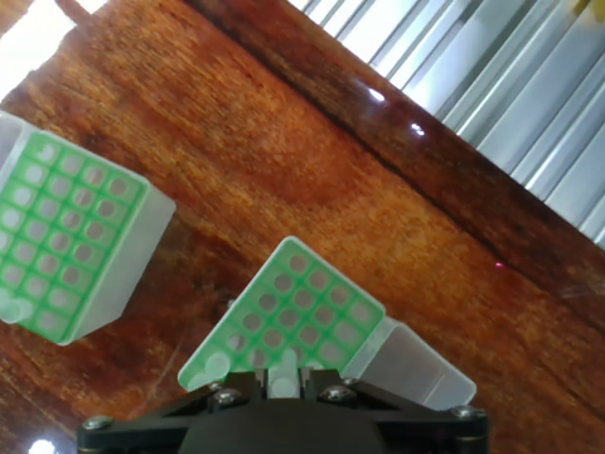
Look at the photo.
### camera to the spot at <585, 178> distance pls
Approx. 53.4cm

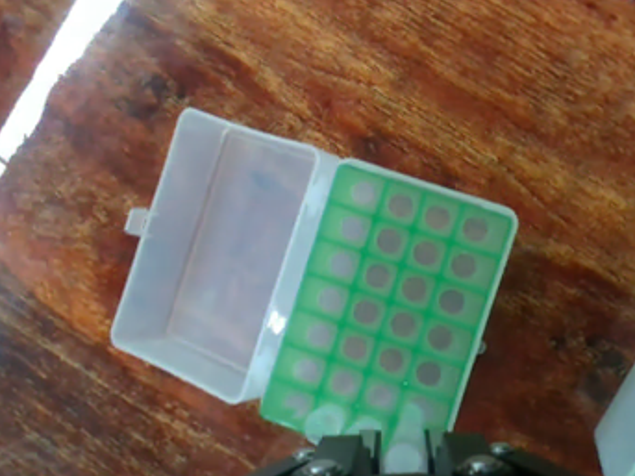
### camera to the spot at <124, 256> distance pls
Approx. 54.2cm

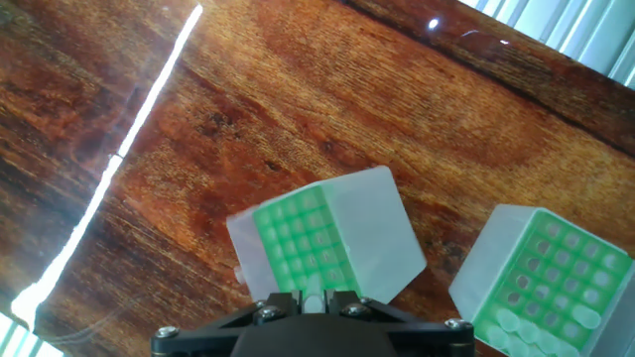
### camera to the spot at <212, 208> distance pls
Approx. 54.4cm

